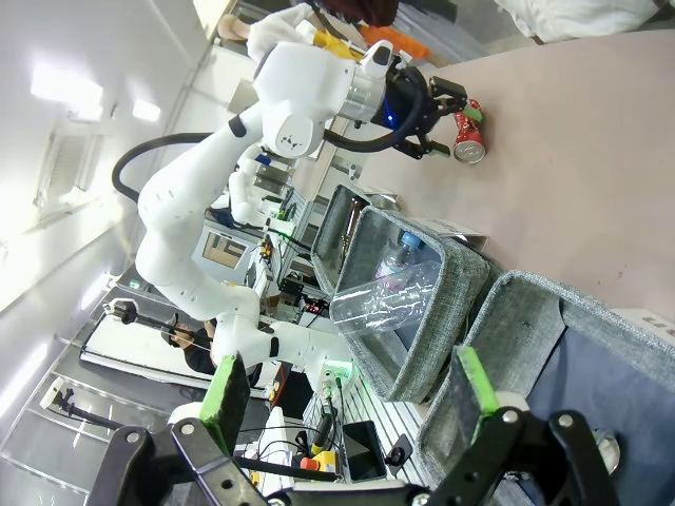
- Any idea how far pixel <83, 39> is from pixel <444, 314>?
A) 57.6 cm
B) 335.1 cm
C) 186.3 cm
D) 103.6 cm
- B)
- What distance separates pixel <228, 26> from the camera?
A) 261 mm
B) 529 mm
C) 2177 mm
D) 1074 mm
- C)
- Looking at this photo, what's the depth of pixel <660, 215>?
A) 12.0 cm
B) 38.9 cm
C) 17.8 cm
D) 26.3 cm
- D)
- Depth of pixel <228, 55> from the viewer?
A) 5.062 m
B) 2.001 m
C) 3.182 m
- A)
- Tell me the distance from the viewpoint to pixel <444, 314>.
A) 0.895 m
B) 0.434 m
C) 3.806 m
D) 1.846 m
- B)
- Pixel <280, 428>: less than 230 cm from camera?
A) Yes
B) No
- A)
